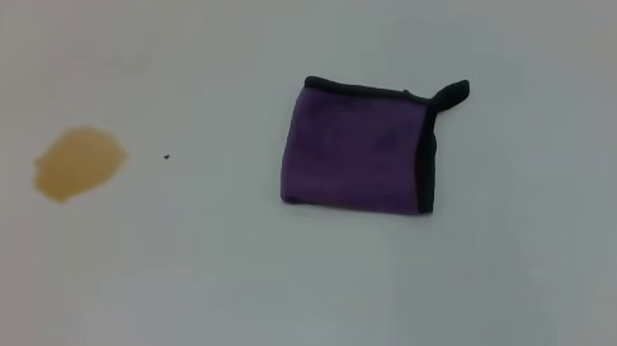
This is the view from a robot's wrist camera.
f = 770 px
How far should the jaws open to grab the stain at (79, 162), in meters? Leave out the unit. 0.070
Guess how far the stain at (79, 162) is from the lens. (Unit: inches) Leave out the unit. 23.3
